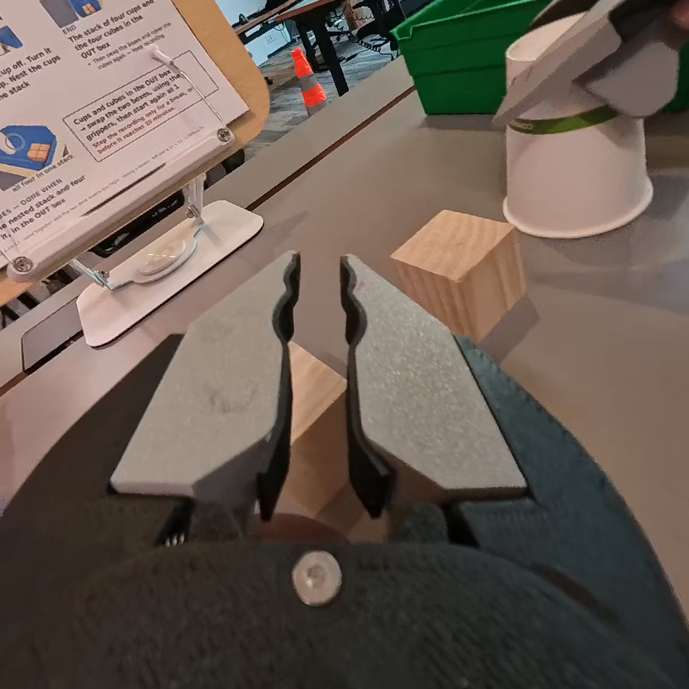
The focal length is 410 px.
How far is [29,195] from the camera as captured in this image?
28.9 centimetres

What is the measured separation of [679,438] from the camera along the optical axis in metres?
0.178

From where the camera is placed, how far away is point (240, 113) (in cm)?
34.6

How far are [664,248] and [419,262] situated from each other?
0.140 metres

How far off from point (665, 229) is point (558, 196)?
61 millimetres

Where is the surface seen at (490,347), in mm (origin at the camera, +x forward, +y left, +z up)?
(236, -81, 1)

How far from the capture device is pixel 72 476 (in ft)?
0.215

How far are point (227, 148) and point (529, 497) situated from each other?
37.3 cm

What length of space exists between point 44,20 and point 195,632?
1.388 ft

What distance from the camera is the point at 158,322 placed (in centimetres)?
38.4

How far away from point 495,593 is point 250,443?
0.041 metres

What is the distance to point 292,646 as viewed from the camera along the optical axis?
0.049 m

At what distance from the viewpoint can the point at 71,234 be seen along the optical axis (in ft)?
0.954

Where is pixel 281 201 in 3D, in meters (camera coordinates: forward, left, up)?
(0.468, 0.079, 0.176)

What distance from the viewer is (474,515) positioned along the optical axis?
65 millimetres

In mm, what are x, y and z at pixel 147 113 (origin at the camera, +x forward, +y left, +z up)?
(316, 171, 200)

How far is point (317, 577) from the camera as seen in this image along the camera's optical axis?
57 millimetres
